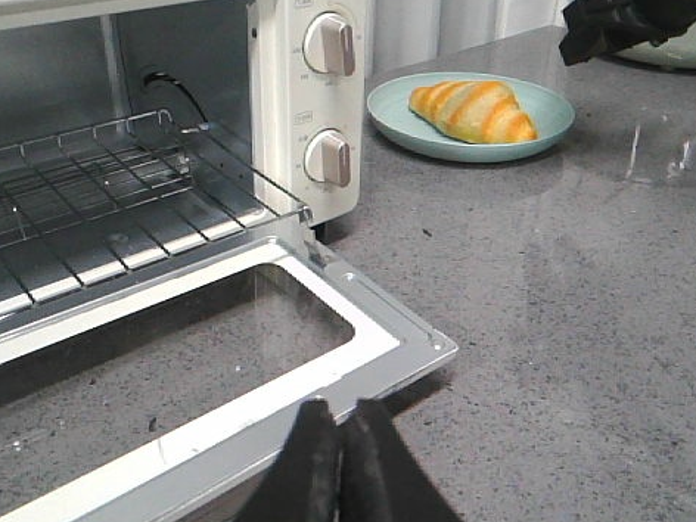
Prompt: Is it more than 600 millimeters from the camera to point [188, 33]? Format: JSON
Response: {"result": false}

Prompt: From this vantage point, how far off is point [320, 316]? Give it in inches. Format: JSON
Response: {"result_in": 16.3}

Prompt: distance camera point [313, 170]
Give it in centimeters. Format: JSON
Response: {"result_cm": 46.2}

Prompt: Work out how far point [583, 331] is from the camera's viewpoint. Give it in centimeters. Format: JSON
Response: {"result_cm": 44.8}

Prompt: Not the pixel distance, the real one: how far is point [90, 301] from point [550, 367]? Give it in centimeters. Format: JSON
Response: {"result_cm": 26.3}

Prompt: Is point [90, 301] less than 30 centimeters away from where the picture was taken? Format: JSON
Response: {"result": false}

